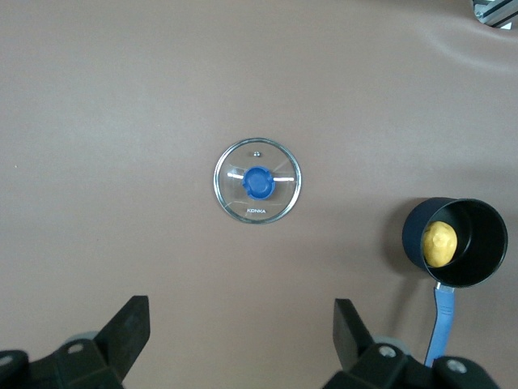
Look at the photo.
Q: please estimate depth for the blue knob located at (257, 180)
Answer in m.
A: 0.571 m
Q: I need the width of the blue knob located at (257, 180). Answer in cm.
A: 5.5 cm
